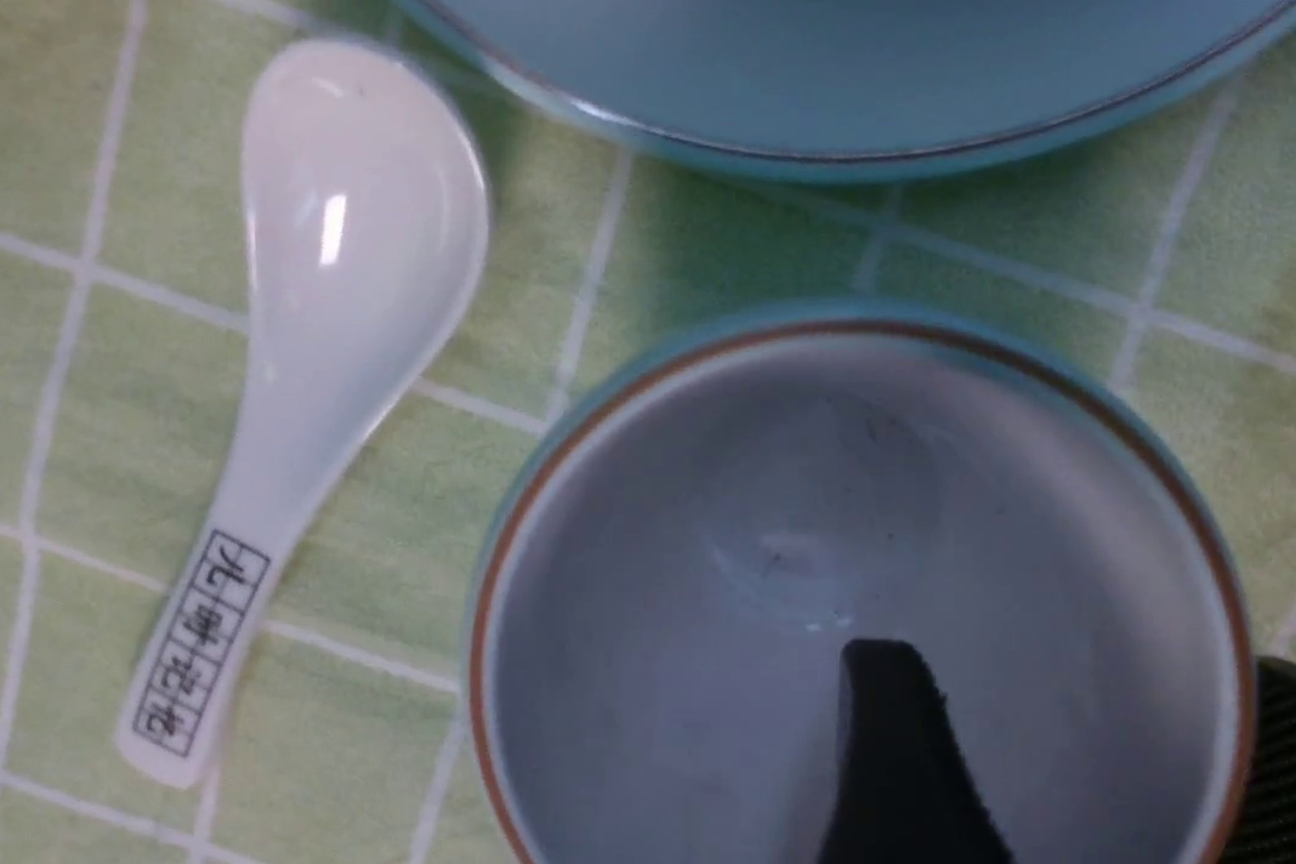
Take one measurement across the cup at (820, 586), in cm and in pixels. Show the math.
True size ≈ 6.8 cm
Endpoints: (479, 586), (1240, 586)
Apparent size = 1240 - 479 = 761 px
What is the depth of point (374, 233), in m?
0.154
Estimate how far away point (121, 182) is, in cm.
17.2
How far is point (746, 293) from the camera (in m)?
0.165
